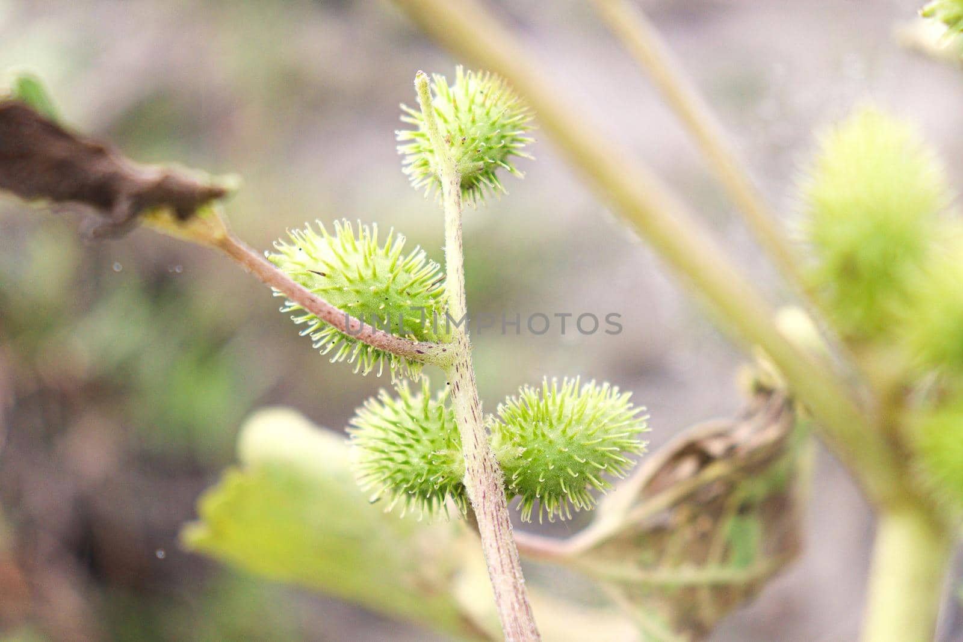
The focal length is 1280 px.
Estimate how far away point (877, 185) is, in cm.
21.8
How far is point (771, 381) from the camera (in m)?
0.230
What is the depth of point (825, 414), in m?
0.231
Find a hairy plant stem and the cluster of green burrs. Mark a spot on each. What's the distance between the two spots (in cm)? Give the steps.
Hairy plant stem: at (330, 310), depth ≈ 14.2 cm
Cluster of green burrs: at (402, 283), depth ≈ 15.5 cm
Difference across the image ≈ 0.8 cm
Depth difference = 15.5 - 14.2 = 1.3 cm
Total distance = sqrt(difference across the image^2 + depth difference^2) = sqrt(0.8^2 + 1.3^2) = 1.5 cm
